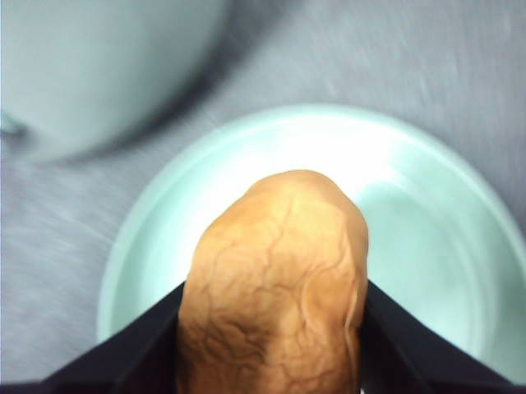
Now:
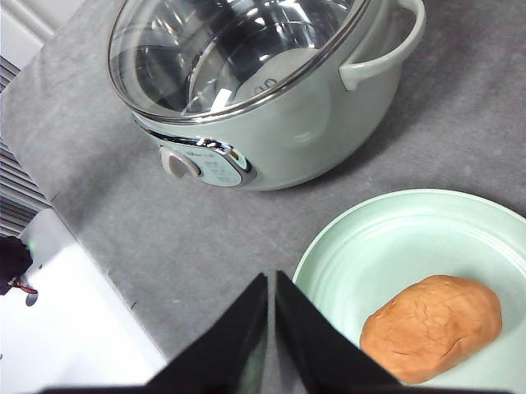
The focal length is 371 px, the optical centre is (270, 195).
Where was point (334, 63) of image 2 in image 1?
out of view
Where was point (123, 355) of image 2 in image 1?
out of view
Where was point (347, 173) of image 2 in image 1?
[182, 115]
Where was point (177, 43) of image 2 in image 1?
out of view
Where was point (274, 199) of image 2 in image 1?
[87, 168]
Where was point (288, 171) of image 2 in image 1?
[74, 115]
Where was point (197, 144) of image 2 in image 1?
out of view
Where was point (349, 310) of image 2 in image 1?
hidden
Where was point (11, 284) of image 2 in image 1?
out of view
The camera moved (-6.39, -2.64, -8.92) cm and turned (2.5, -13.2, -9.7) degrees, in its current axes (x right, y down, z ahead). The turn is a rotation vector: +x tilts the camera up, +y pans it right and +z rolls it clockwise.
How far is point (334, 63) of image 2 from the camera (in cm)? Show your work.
Match in image 1: out of view, so can't triangulate
Estimated depth ≈ 24.4 cm
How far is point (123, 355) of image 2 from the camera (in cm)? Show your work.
Match in image 1: out of view, so can't triangulate
Estimated depth ≈ 36.1 cm
